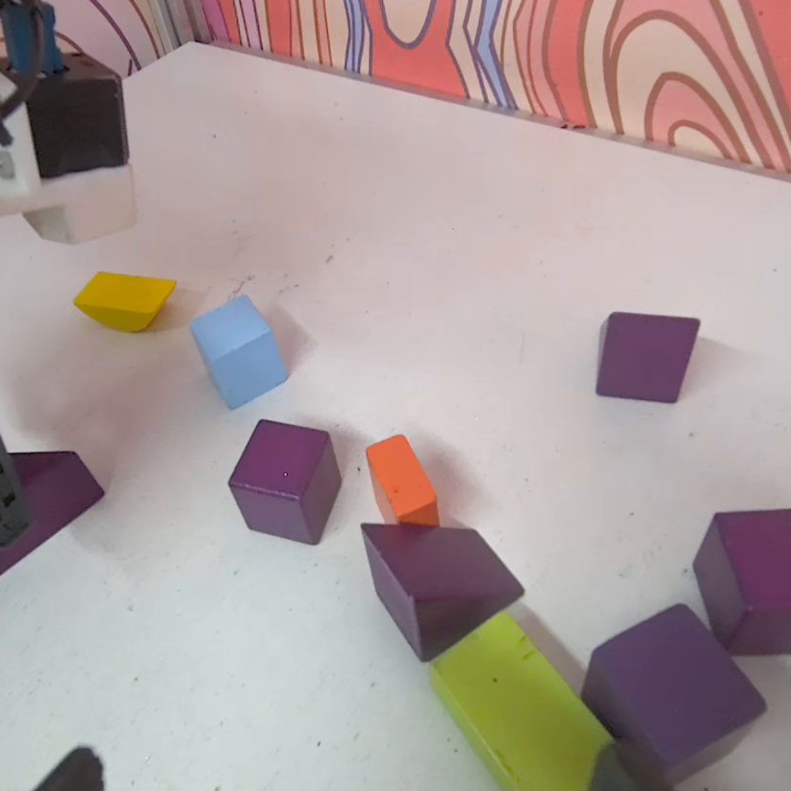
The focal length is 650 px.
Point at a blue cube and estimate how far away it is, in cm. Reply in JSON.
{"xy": [231, 334], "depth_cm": 28.4}
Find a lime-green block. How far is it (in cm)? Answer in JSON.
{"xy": [539, 735], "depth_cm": 17.7}
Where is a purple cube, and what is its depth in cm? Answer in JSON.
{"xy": [674, 699], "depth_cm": 16.4}
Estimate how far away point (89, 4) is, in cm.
58.4
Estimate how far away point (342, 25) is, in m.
0.527
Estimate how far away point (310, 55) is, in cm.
57.1
